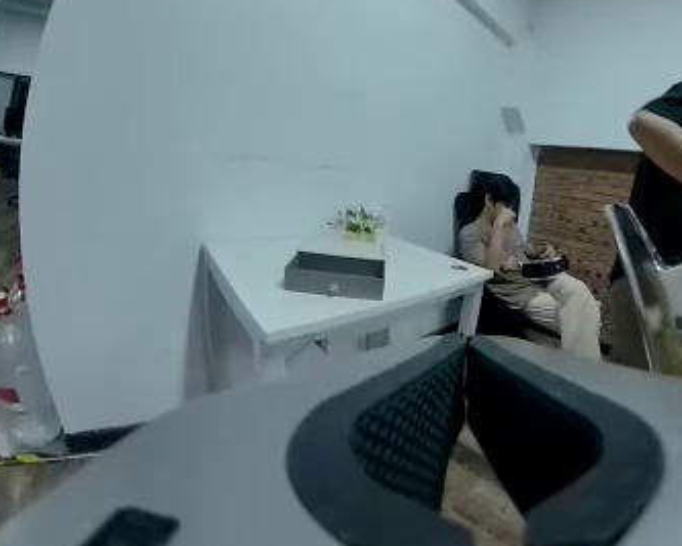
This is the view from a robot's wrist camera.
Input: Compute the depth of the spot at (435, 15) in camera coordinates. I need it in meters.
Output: Approximately 1.203 m.
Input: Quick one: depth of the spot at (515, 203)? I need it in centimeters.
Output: Approximately 160.3 cm.
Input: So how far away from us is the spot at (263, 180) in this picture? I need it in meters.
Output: Approximately 1.141 m.
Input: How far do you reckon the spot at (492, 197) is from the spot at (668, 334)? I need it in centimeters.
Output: Approximately 176.1 cm.
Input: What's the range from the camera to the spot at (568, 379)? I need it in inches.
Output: Approximately 2.5 in.
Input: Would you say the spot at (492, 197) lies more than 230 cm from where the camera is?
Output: No.
